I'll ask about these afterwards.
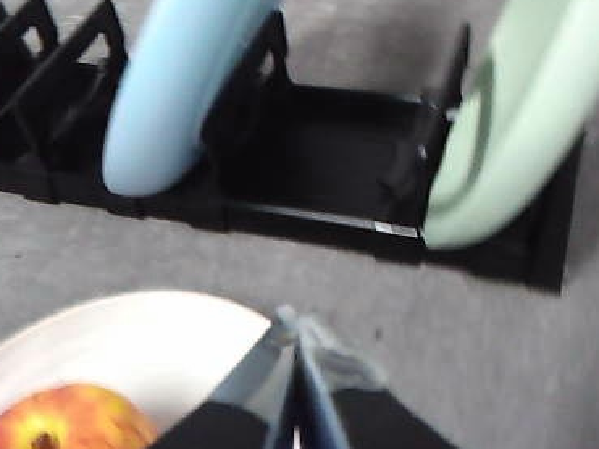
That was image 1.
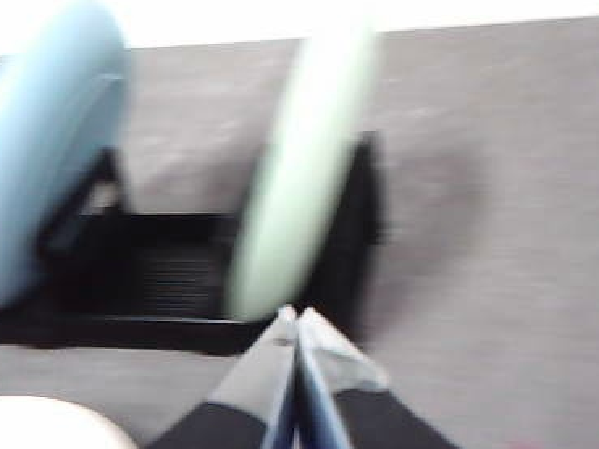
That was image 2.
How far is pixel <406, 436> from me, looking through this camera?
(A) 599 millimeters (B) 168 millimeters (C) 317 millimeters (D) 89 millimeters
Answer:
(D)
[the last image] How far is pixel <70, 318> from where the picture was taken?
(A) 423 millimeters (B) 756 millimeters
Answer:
(A)
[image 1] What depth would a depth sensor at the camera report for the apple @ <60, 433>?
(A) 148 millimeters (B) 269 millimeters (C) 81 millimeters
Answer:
(B)
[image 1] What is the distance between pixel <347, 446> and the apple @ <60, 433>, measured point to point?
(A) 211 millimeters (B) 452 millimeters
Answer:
(A)
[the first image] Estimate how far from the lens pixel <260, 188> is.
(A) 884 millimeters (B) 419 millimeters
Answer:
(B)
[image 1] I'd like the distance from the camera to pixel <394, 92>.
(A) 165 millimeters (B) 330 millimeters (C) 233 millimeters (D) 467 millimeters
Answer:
(D)
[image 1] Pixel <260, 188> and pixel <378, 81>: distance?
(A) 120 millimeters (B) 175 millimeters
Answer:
(A)
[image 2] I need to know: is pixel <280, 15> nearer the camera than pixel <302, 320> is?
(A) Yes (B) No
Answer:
(B)
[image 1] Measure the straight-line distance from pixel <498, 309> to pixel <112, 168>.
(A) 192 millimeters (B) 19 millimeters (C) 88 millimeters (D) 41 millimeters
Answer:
(A)
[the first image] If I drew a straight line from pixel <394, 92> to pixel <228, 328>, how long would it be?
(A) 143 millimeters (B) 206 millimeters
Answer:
(B)
